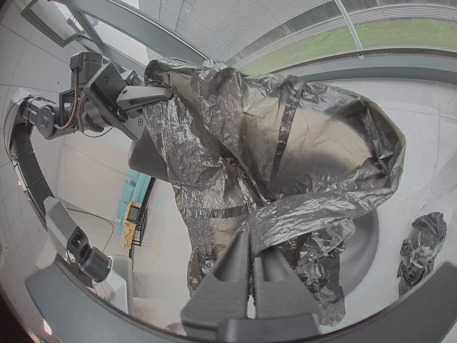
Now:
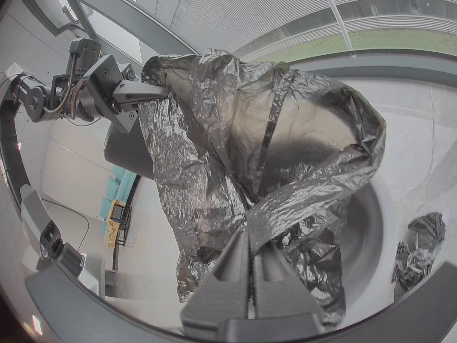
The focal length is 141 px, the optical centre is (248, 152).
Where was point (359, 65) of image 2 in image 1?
[367, 66]
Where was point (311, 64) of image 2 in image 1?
[320, 66]
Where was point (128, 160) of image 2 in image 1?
[150, 167]
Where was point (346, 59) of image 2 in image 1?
[354, 60]
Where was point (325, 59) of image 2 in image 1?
[333, 60]
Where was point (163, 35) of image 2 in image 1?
[171, 42]
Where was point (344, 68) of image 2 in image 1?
[352, 70]
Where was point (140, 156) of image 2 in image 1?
[162, 164]
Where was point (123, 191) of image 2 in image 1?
[139, 193]
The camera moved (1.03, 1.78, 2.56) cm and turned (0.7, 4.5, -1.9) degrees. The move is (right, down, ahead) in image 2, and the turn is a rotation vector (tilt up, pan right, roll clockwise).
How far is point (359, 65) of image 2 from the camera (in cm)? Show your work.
In image 1: (367, 66)
Lens distortion: too large to triangulate
Depth by eye ≈ 33.2 cm
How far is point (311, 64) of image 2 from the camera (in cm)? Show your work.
In image 1: (320, 66)
Lens distortion: too large to triangulate
Depth by eye ≈ 48.5 cm
